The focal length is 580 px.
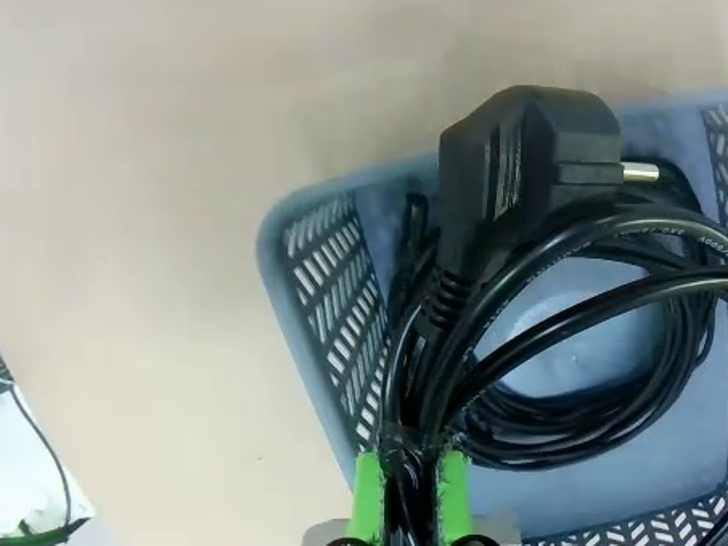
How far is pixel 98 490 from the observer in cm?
42.5

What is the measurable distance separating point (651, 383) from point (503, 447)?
0.10m

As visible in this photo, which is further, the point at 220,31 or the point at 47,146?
the point at 47,146

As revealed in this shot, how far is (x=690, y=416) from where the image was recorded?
1.077ft

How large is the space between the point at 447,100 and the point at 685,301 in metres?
0.17

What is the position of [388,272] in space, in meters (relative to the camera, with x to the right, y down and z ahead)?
(0.013, -0.001, 0.323)

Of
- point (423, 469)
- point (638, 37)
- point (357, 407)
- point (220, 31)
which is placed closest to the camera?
point (423, 469)

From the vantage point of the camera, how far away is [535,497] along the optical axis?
1.191 feet

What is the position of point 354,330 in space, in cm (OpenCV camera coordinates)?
(-0.5, 2.6, 26.4)

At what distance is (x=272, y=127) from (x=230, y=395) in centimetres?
17.5

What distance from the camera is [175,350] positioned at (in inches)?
14.45

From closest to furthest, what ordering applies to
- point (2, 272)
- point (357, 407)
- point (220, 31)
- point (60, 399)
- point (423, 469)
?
1. point (423, 469)
2. point (357, 407)
3. point (220, 31)
4. point (2, 272)
5. point (60, 399)

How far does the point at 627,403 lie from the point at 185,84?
1.040 ft

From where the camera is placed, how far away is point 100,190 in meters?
0.34

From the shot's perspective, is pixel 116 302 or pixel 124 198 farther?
pixel 116 302

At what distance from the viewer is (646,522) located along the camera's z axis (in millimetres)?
348

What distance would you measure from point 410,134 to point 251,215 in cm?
10.1

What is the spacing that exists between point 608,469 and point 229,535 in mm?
291

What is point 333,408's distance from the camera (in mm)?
218

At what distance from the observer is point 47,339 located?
382mm

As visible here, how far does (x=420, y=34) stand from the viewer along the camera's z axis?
0.934 feet

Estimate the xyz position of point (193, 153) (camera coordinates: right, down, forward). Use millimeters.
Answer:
(-98, -70, 322)

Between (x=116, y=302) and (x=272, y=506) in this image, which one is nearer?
(x=116, y=302)
